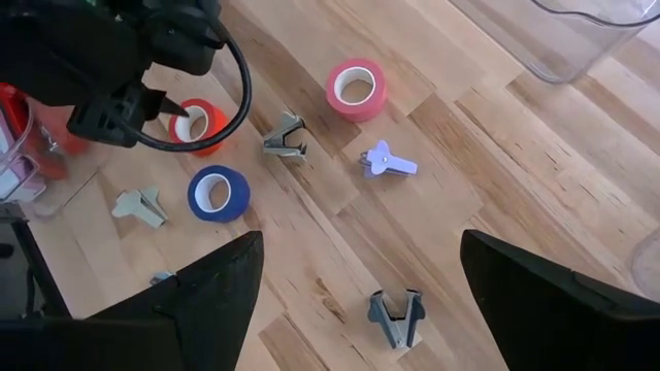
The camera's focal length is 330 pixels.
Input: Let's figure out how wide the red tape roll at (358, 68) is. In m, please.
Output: My estimate is 0.063 m.
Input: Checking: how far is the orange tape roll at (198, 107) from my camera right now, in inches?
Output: It's roughly 15.0 in from the lens.
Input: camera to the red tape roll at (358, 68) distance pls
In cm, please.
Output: Somewhere near 35.1 cm.
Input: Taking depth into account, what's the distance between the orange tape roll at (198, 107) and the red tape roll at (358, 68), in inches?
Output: Somewhere around 7.4 in.
